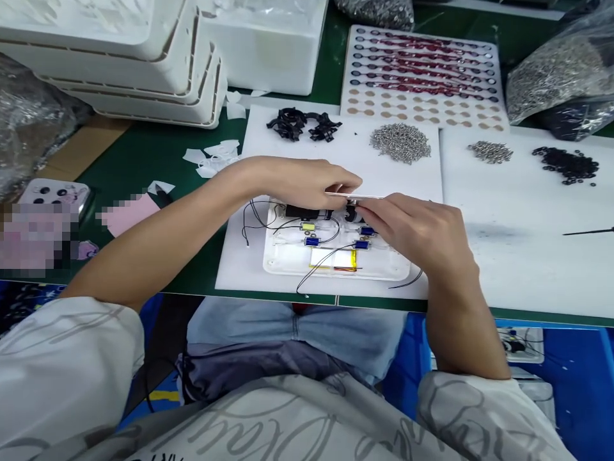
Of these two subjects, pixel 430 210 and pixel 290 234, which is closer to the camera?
pixel 430 210

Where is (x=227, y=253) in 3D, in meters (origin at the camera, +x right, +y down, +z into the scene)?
(-0.105, 0.040, 0.263)

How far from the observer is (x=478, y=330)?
23.9 cm

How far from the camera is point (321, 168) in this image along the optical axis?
192 millimetres

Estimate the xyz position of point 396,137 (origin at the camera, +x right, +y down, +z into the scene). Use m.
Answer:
(0.142, -0.196, 0.319)

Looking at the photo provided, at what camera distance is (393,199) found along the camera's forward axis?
8.03 inches

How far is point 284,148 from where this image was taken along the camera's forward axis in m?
0.302

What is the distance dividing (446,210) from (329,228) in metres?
0.133

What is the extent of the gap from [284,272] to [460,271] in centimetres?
18.9

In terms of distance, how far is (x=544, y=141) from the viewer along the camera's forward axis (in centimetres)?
35.0

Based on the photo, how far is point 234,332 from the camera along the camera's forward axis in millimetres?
362

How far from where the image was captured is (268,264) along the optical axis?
249 mm

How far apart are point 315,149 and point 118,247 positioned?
11.56 inches

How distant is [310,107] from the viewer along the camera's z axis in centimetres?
33.5

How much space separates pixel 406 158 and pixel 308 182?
223 mm

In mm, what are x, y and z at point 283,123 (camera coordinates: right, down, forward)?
(-36, -216, 301)

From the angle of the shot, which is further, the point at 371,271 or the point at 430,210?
the point at 371,271

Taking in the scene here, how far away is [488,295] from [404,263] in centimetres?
14.3

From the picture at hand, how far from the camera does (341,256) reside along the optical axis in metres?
0.263

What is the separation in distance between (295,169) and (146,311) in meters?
0.668
